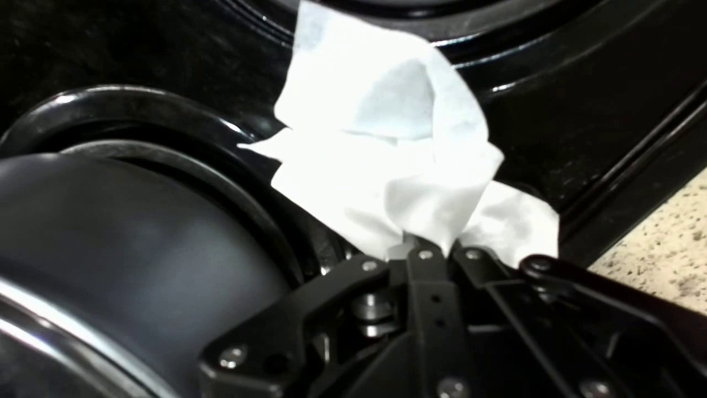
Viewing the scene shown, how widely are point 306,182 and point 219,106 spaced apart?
0.165 ft

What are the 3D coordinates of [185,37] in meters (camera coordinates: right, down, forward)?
(-0.067, -0.064, 0.158)

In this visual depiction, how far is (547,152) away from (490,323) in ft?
0.279

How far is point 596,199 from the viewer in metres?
0.160

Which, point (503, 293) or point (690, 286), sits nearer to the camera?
point (503, 293)

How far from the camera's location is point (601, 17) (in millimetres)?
136

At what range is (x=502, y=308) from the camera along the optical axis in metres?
0.093

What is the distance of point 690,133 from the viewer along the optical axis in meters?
0.143

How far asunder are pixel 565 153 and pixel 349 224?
0.088m

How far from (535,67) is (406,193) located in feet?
0.214

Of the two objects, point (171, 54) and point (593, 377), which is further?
point (171, 54)

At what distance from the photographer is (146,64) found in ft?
0.540

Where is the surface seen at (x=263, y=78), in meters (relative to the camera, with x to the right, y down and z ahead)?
(-0.037, -0.048, 0.160)

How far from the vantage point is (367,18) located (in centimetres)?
14.0

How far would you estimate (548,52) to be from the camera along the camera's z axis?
143 millimetres

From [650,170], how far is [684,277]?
4.79 inches

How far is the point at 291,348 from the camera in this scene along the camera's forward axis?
3.44 inches

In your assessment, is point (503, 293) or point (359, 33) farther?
point (359, 33)

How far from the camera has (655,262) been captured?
0.226 m

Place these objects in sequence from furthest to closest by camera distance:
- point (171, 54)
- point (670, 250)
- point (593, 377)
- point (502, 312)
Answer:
point (670, 250) → point (171, 54) → point (502, 312) → point (593, 377)

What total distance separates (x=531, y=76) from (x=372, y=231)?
0.266 ft

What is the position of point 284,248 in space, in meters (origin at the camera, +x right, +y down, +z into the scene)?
(-0.032, 0.021, 0.178)

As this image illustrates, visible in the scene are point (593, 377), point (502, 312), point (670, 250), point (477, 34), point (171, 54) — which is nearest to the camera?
point (593, 377)
